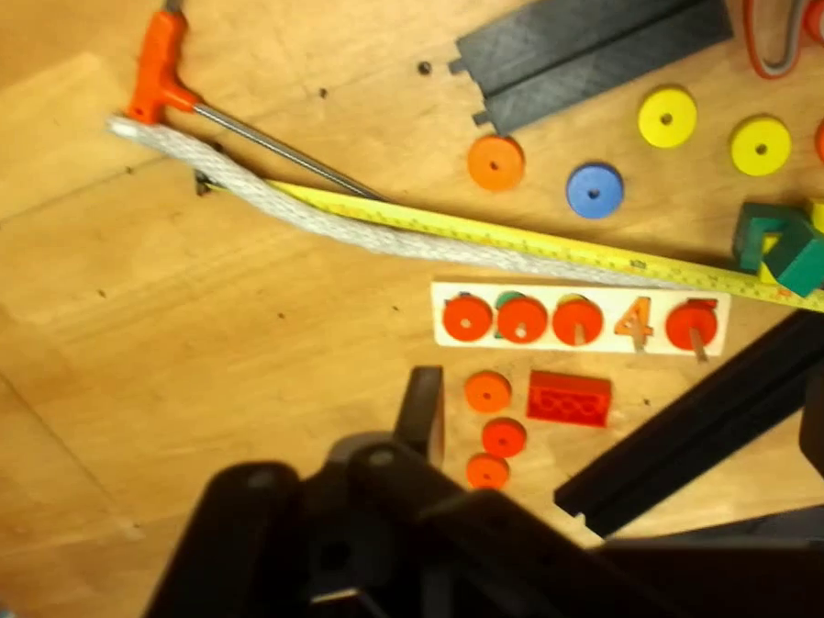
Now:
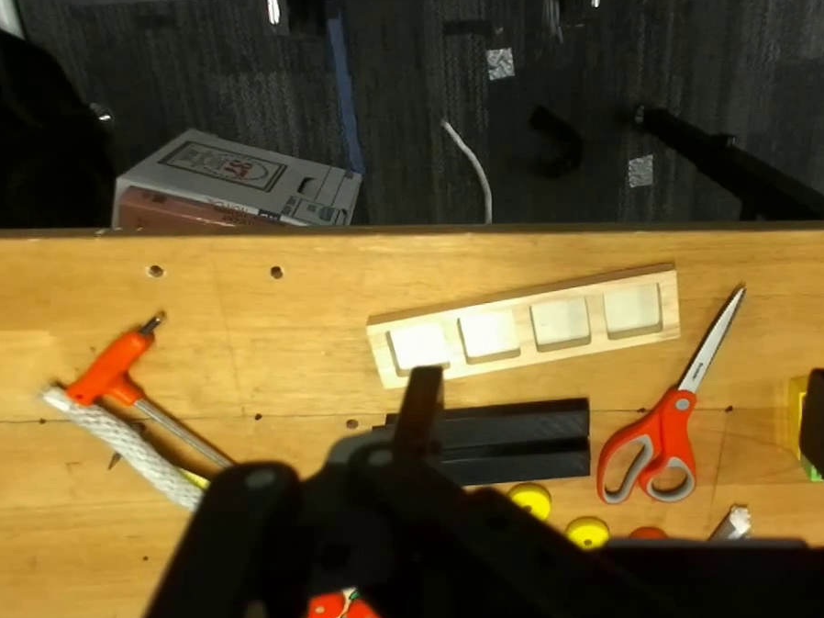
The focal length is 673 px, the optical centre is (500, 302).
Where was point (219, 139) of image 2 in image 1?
hidden
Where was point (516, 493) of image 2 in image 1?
[646, 107]
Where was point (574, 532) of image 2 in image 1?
[740, 143]
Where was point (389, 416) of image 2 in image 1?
[463, 42]
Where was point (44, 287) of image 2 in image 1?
out of view
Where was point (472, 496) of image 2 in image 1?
on the gripper
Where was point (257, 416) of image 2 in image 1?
[322, 92]
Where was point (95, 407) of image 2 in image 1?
[164, 127]
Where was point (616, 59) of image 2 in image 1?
out of view
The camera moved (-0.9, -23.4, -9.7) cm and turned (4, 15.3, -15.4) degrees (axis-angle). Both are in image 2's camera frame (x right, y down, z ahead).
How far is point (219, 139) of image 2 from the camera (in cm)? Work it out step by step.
Match in image 1: hidden, so can't triangulate
Estimated depth ≈ 128.8 cm
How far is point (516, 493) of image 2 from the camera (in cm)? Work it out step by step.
Match in image 1: (646, 107)
Lens distortion: small
Without the rotation = (646, 107) rotated by (-4, -15.3, 15.4) degrees = (503, 182)
Shift in y = 182 − 493 = -311 px
Pixels from centre = 182 − 302 = -120 px
Depth = (focal length × move down − pixels from centre × move ahead) ÷ shift = (673 × (-23.4) − (-120) × (-9.7)) ÷ (-311) = (-15748.2 − 1164) ÷ (-311) = -16912.2 ÷ (-311) = 54.4 cm
